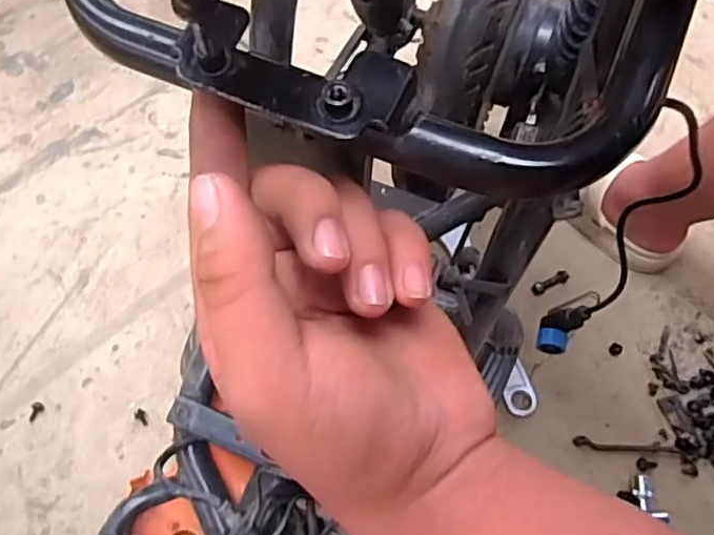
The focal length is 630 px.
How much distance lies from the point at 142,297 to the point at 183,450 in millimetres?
384

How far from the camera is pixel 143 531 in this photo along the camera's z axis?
1.761ft

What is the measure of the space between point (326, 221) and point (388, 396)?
0.055 m

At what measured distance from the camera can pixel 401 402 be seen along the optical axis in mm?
188

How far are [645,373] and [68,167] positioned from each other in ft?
2.816

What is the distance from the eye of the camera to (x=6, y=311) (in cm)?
82.2

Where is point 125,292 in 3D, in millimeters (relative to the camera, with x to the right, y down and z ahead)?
(-314, 34, 838)

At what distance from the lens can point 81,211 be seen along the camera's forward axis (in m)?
0.911

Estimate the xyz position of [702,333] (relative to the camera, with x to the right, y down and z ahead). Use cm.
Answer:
(43.1, 8.4, 81.9)

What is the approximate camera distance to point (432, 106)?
55.8 cm

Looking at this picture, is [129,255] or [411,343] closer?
[411,343]

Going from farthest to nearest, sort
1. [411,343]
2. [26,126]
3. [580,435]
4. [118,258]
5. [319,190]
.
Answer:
[26,126] → [118,258] → [580,435] → [411,343] → [319,190]

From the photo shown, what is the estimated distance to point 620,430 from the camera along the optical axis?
774 millimetres

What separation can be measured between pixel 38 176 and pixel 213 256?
89.4 cm

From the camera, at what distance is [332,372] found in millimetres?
175

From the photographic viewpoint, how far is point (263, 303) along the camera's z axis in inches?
6.64

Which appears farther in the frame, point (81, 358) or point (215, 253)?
point (81, 358)

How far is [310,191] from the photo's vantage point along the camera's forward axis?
7.60 inches

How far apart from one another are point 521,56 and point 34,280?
2.213 ft

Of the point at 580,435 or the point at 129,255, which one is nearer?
the point at 580,435

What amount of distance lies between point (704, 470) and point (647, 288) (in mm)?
232

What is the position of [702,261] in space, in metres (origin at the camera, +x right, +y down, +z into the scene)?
(0.451, -0.008, 0.860)

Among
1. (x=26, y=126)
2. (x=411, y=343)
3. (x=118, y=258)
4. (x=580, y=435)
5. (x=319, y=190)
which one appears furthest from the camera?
(x=26, y=126)
